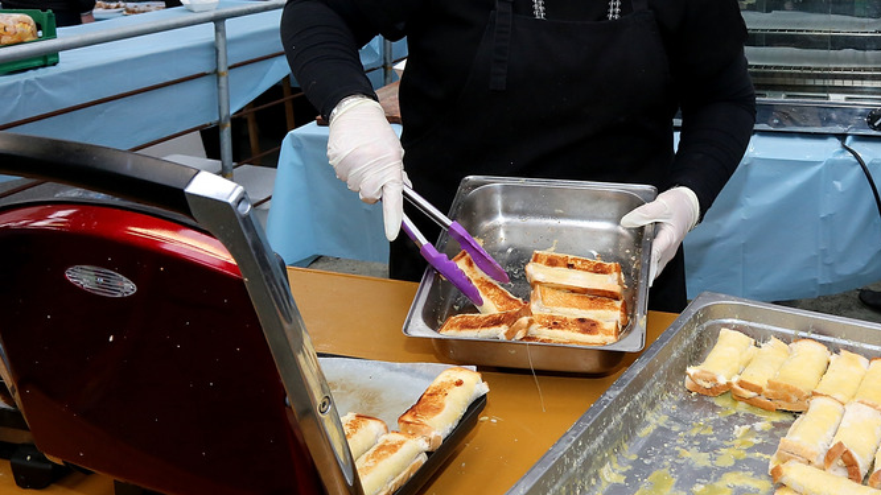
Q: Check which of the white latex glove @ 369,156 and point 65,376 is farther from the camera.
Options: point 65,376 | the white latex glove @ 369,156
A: the white latex glove @ 369,156
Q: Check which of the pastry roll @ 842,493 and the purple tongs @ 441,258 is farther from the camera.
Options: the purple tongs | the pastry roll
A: the purple tongs
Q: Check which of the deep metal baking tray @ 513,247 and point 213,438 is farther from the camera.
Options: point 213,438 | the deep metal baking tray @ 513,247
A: the deep metal baking tray @ 513,247
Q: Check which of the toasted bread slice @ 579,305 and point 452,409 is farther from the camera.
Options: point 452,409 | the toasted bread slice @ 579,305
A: the toasted bread slice @ 579,305
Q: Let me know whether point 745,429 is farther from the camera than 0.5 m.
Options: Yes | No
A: Yes
